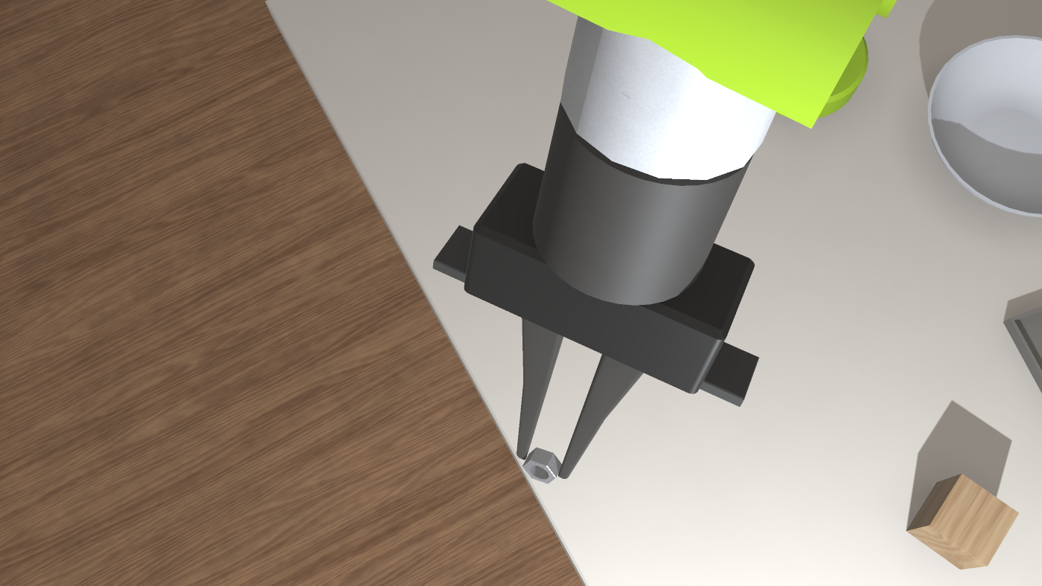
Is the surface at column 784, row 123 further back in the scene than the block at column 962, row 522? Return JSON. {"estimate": true}
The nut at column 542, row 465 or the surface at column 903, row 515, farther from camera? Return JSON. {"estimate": "surface at column 903, row 515"}
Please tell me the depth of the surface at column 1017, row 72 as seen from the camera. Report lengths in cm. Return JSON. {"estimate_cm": 90.6}
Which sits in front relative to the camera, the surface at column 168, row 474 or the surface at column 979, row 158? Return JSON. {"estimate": "surface at column 979, row 158"}
